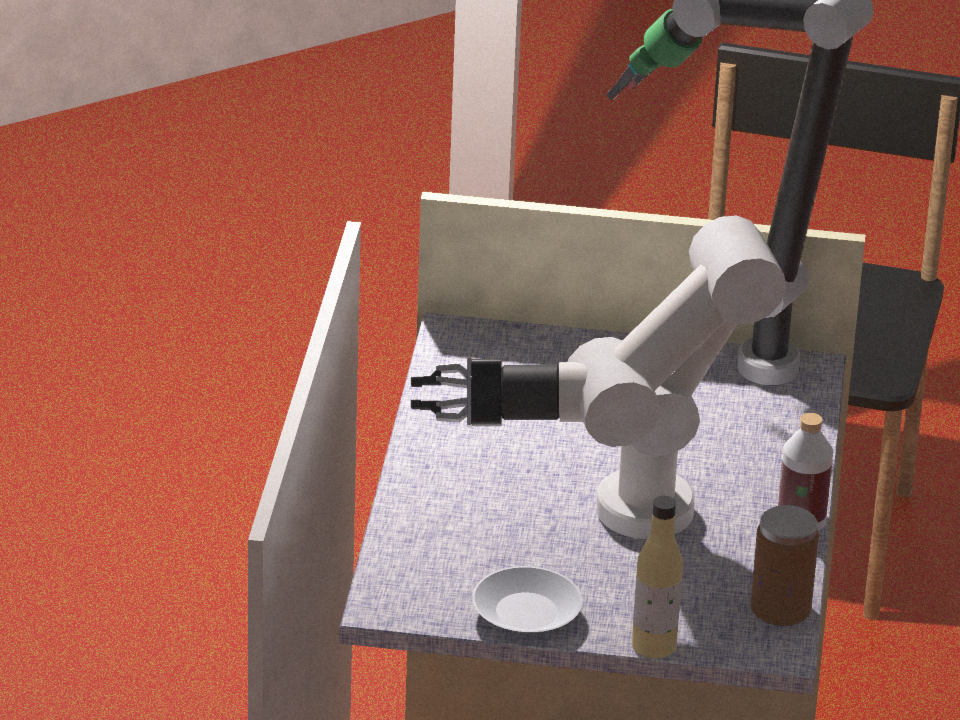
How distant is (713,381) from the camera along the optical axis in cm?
568.7

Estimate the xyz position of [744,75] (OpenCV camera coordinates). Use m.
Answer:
(0.451, -0.486, 6.621)

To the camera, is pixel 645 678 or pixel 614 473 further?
pixel 645 678

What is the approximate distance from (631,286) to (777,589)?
741mm

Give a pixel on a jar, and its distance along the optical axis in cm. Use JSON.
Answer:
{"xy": [784, 565], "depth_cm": 513.2}

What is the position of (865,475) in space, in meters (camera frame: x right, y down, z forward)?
(0.700, 0.210, 7.040)

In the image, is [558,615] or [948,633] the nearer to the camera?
[558,615]

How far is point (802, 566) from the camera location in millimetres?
5138

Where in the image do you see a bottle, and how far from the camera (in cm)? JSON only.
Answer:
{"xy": [658, 585], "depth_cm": 506.0}

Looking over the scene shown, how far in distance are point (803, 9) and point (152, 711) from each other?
1787 millimetres

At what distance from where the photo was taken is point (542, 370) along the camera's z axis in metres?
5.168

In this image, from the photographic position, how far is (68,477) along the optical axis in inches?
273.54

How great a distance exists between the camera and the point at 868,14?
5356 millimetres

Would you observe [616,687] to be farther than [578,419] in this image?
Yes

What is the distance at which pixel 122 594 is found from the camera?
666.2 cm

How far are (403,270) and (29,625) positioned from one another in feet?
4.352

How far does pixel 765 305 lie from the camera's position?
17.015 feet

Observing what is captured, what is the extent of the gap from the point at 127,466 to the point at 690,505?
1.865 m

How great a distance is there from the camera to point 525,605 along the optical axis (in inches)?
204.94
